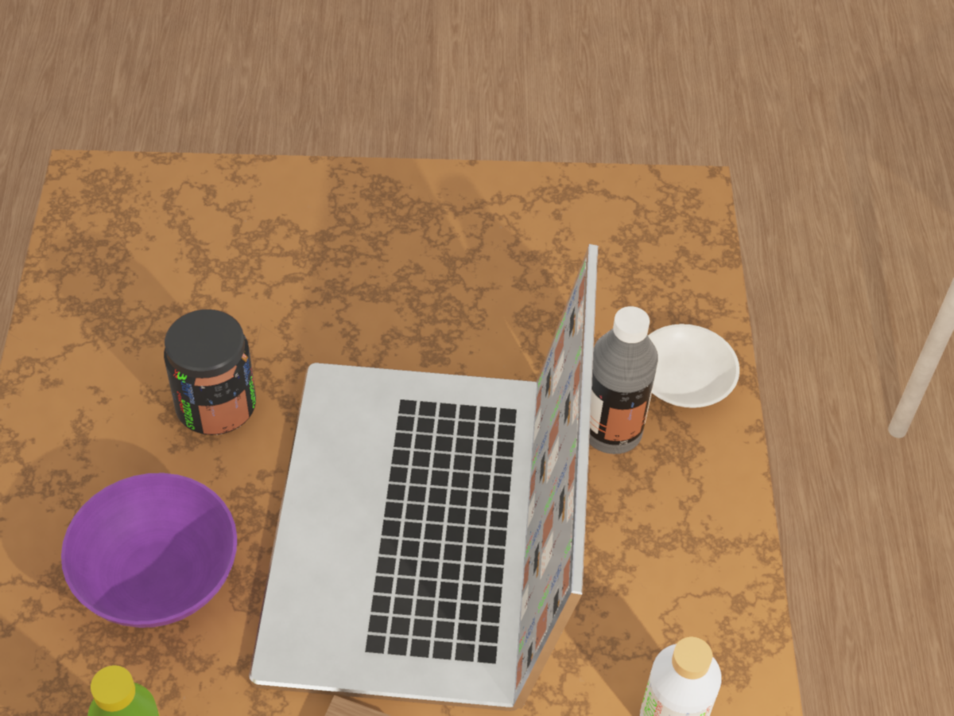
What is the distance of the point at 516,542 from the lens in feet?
4.439

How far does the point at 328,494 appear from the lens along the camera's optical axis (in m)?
1.377

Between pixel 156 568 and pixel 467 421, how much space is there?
31.5 cm

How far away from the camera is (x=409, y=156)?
2.672 meters

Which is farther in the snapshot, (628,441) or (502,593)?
(628,441)

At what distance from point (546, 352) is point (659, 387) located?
11.6 cm

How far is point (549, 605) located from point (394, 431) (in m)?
0.307

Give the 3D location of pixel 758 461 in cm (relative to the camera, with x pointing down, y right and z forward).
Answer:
(9.7, 26.5, 142.9)

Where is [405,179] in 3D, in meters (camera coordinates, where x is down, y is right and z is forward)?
(-0.192, -0.076, 1.633)

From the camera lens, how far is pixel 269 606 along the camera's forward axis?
1307 millimetres

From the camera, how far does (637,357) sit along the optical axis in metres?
1.327

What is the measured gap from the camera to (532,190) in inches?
64.14

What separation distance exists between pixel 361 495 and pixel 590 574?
218 mm

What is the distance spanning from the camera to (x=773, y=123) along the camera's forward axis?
9.025 ft

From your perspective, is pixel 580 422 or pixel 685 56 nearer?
pixel 580 422

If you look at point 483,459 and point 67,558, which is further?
point 483,459

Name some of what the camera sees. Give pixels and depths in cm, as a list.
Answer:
- bowl (693, 366): 148.8 cm

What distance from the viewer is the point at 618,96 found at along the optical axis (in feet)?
9.123
